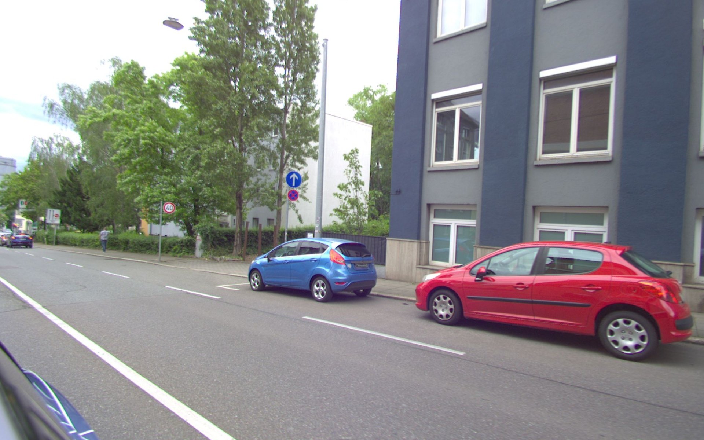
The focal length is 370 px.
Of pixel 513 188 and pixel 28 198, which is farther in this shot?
pixel 28 198

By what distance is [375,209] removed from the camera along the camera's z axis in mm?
14246

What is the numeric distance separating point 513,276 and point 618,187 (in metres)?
4.47

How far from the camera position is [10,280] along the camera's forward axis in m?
11.3

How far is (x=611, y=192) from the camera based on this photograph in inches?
318

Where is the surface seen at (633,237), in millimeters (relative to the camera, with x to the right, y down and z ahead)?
(6037, 375, 7704)

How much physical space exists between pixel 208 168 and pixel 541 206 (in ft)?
52.8

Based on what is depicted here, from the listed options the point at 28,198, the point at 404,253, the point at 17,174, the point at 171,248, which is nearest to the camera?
the point at 404,253

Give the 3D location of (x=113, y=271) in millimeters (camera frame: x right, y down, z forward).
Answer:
(-9982, 2174, 15681)

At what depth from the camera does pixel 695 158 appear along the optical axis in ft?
23.6

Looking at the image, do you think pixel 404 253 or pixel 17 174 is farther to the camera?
pixel 17 174

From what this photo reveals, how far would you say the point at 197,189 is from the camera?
23.6 meters

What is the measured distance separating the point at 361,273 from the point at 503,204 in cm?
413

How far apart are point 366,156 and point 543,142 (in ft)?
93.9

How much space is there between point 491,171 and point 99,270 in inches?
628

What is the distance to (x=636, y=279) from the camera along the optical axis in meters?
4.63

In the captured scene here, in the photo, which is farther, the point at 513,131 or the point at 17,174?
the point at 17,174

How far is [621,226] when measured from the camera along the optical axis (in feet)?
25.8

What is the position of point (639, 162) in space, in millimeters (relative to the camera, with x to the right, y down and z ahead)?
(6097, -1144, 7616)

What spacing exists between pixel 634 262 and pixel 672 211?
12.5ft

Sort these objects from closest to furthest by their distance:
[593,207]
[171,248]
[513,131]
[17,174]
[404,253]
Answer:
[593,207] < [513,131] < [404,253] < [171,248] < [17,174]

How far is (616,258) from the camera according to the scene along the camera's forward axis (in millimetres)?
4854

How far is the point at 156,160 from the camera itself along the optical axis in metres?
24.1
